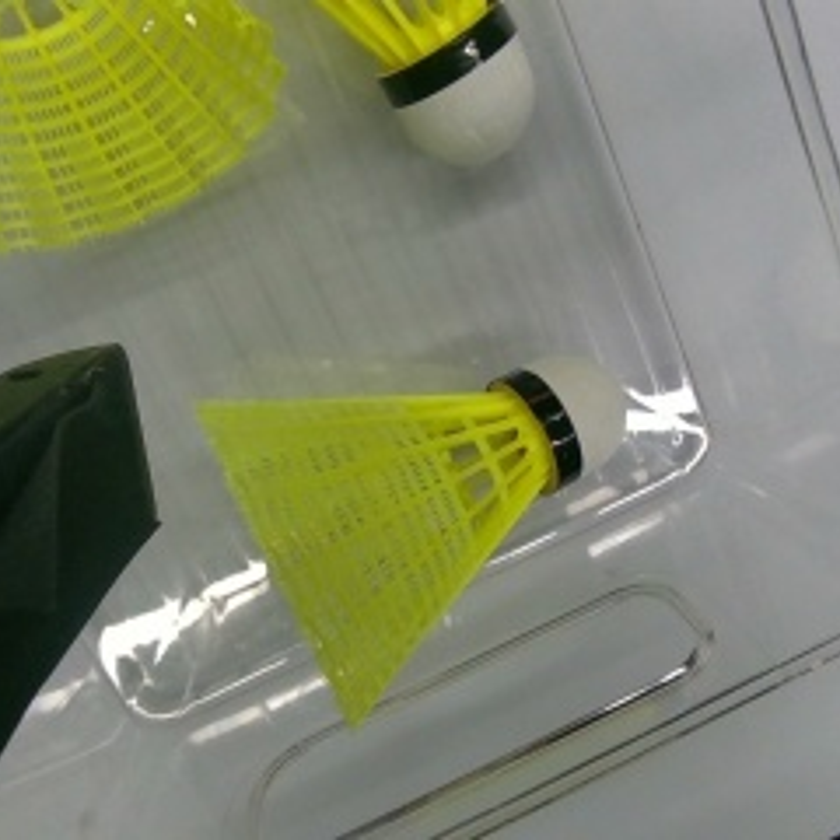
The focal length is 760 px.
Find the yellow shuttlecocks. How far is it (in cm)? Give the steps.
Position in the image: (400, 495)
Edges: (269, 566), (620, 409)
Apparent span = √((620 - 269)² + (566 - 409)²) = 385 px
Real span ≈ 7.4 cm
Distance from the camera = focal length · real span / apparent span = 760 · 7.4 / 385 = 14.6 cm
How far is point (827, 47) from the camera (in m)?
0.173
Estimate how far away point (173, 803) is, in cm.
18.2
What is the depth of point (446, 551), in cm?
13.8
